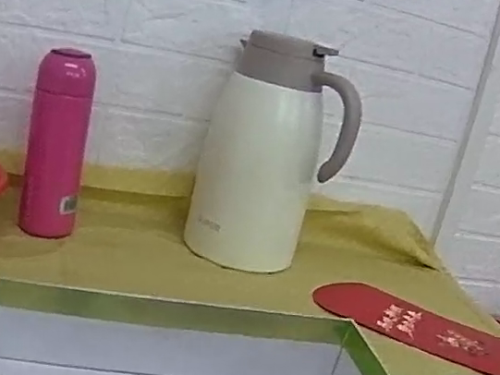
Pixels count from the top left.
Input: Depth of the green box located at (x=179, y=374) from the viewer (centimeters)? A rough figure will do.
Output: 52
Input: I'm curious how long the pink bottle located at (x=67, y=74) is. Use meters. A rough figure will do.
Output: 0.20
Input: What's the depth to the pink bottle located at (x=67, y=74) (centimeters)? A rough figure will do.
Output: 67
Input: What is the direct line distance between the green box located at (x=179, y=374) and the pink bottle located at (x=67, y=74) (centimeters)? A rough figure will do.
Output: 33
